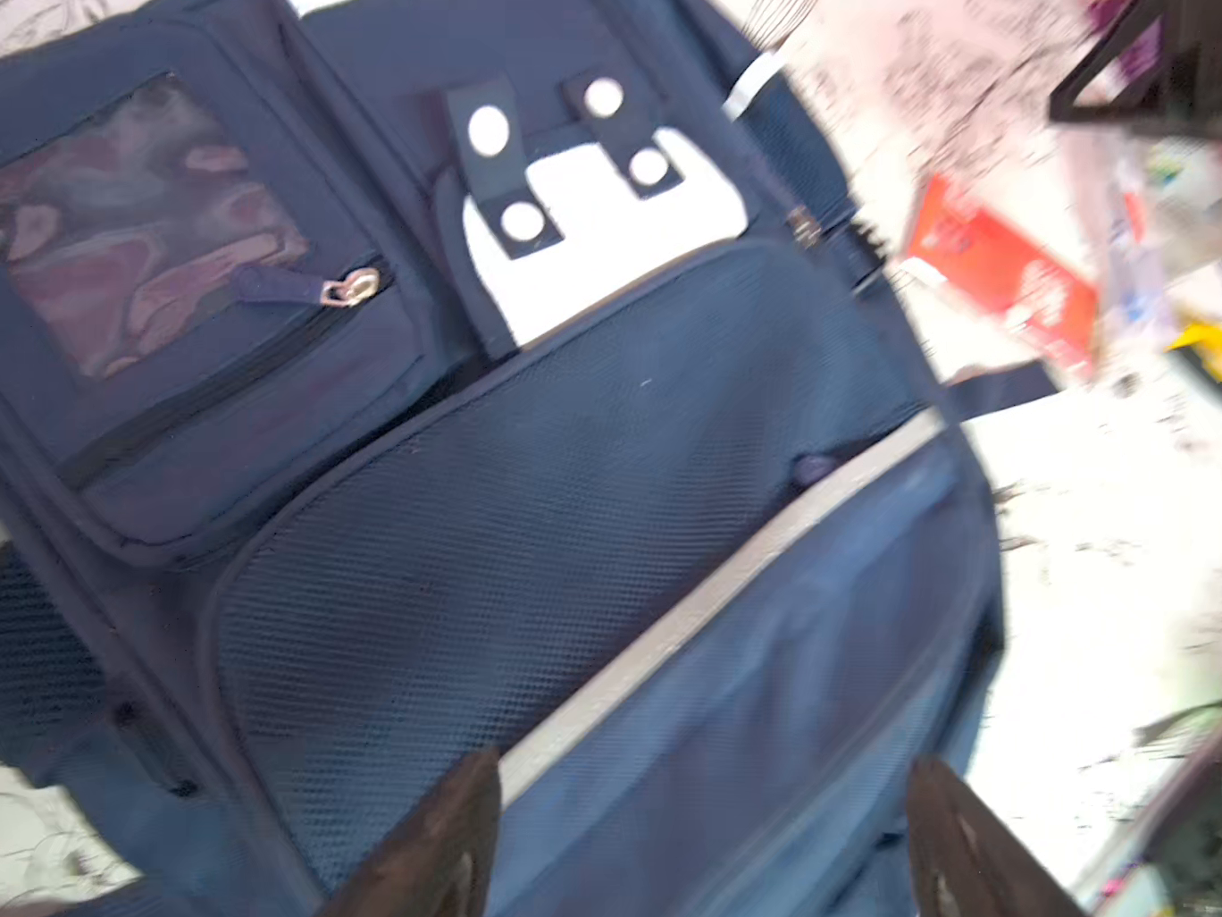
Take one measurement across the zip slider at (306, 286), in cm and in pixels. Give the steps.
Real size ≈ 4.9 cm
Edge pixels: (231, 284), (380, 288)
Size in pixels = sqrt((380 - 231)^2 + (288 - 284)^2) = 149 px
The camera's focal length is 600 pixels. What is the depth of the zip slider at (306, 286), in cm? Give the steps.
Distance = focal length * real size / size in pixels = 600 * 4.9 / 149 = 19.7 cm
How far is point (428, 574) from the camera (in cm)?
18.7
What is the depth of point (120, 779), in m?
0.183
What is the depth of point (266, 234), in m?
0.210
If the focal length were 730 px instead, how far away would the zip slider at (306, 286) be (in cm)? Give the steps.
Distance = focal length * real size / size in pixels = 730 * 4.9 / 149 = 24.0 cm
